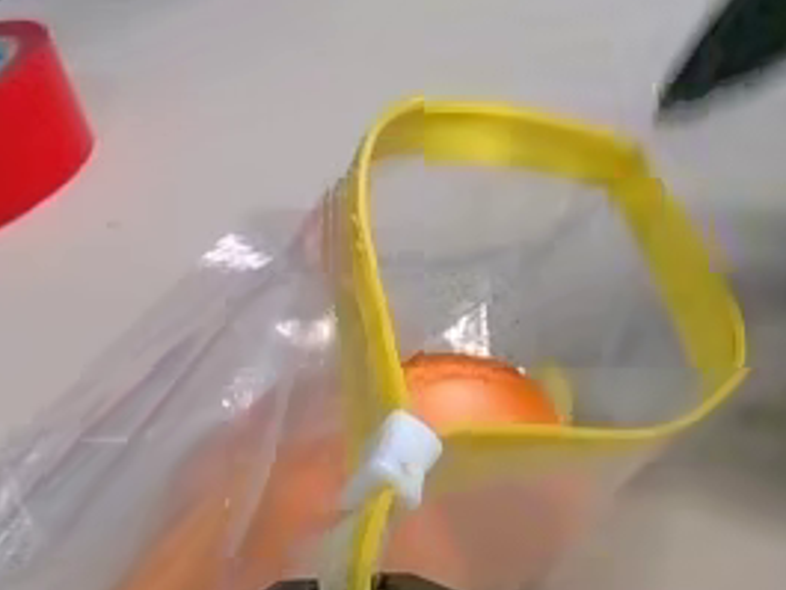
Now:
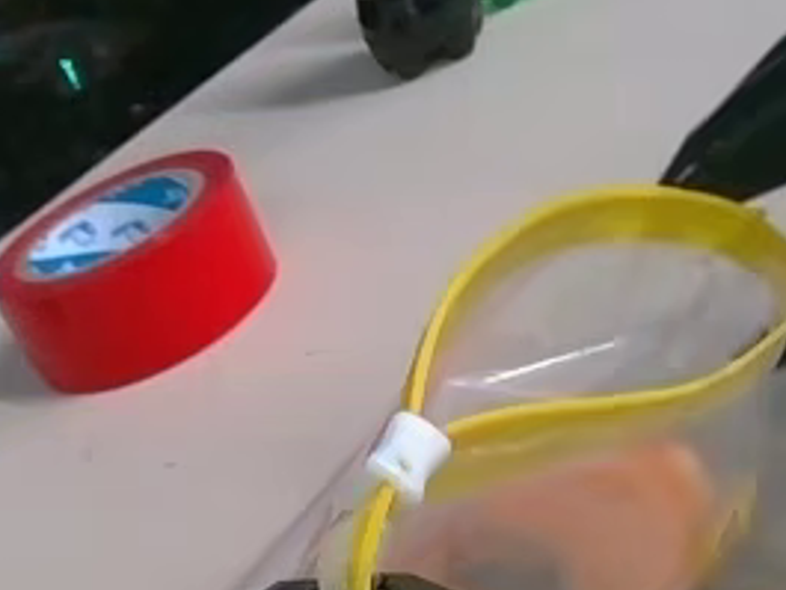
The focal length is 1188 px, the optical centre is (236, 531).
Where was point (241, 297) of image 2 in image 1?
[54, 171]
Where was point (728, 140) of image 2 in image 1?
moved
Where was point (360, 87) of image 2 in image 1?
out of view
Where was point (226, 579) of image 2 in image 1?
out of view
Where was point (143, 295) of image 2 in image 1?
out of view
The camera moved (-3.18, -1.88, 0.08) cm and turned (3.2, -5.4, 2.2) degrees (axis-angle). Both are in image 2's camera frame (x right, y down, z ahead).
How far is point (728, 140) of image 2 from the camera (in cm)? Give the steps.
Match in image 1: it moved, so can't triangulate
Depth ≈ 23.8 cm
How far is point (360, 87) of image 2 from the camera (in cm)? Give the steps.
Match in image 1: out of view, so can't triangulate
Depth ≈ 57.8 cm
